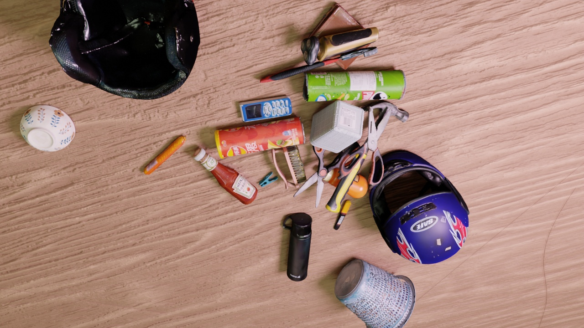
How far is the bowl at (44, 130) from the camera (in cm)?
96.2
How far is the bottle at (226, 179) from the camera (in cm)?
110.3
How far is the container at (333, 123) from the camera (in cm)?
100.8
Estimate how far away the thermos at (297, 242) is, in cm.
130.5
